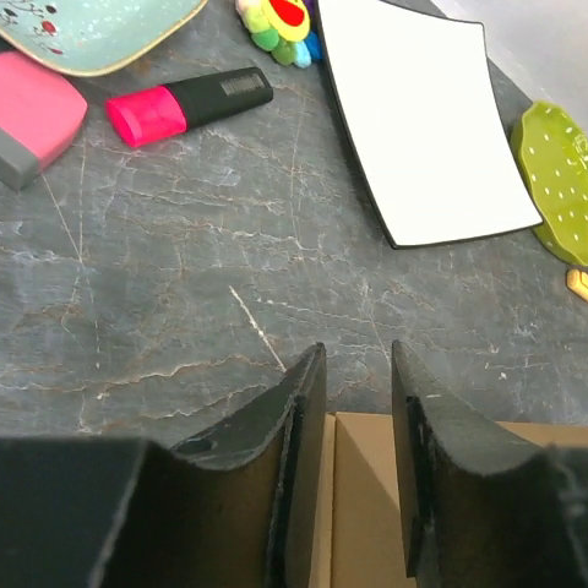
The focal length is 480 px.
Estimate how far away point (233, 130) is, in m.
0.299
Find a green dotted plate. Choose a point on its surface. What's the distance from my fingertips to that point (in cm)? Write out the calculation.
Where the fingertips would meet: at (358, 355), depth ≈ 14.9 cm
Green dotted plate: at (565, 178), depth ≈ 56.3 cm
Ahead = object depth − fingertip depth = 56.3 − 14.9 = 41.4 cm
Right of the fingertips ≈ 24.0 cm
Down from the fingertips ≈ -15.7 cm
Total distance = √(ahead² + right² + down²) = √(41.4² + 24.0² + (-15.7)²) = 50.4 cm
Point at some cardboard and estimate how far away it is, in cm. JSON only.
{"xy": [358, 554], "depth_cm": 22.7}
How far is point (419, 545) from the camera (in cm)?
8.0
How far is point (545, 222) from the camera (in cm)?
47.8
